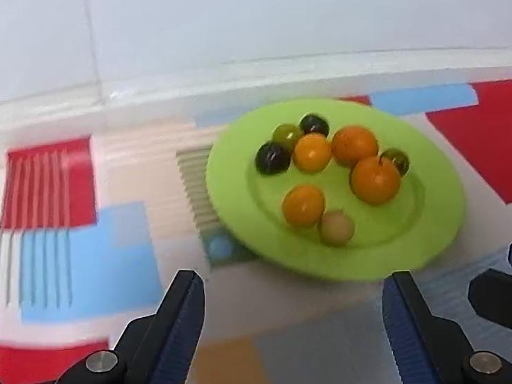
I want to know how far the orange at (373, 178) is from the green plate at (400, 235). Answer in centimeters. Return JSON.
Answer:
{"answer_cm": 5.0}
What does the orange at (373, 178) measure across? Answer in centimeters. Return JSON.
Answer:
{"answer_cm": 4.1}
